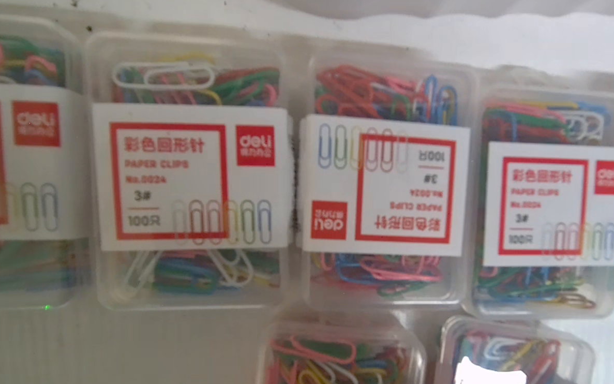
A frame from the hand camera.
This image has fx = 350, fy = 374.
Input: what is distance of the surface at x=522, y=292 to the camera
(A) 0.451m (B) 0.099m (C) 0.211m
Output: B
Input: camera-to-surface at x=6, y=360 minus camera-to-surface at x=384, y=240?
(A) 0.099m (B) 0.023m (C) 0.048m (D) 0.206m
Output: B
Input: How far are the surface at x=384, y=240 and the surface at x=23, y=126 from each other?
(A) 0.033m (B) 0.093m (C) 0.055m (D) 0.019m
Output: B
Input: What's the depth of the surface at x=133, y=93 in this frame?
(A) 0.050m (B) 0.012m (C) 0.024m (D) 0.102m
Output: D
